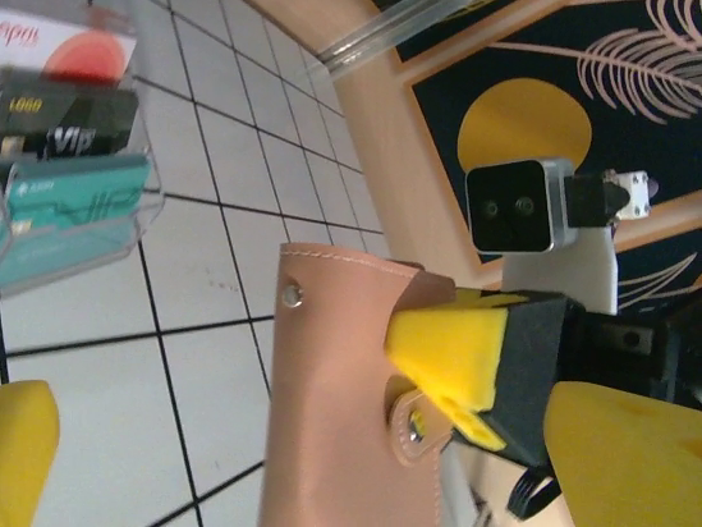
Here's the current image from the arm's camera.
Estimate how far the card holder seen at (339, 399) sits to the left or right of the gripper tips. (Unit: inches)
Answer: 0.5 right
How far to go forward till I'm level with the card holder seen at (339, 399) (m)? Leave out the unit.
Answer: 0.039
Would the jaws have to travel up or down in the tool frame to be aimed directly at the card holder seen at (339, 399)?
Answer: down
